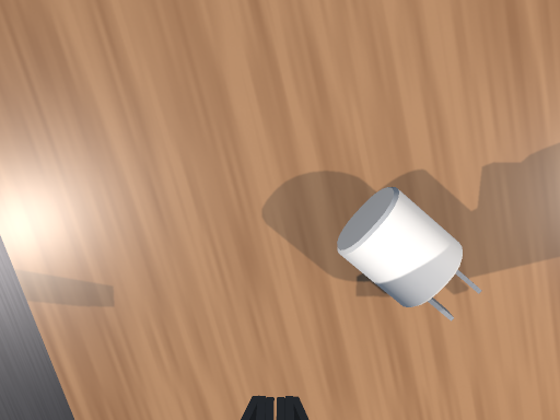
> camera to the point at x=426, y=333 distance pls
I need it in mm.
Approximately 162 millimeters.
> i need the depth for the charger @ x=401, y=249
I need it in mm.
It's roughly 128 millimeters from the lens.
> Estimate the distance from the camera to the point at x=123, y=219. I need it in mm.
153 millimeters.
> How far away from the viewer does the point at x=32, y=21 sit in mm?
Looks like 138 millimeters.
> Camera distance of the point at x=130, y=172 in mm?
Close to 149 millimeters.
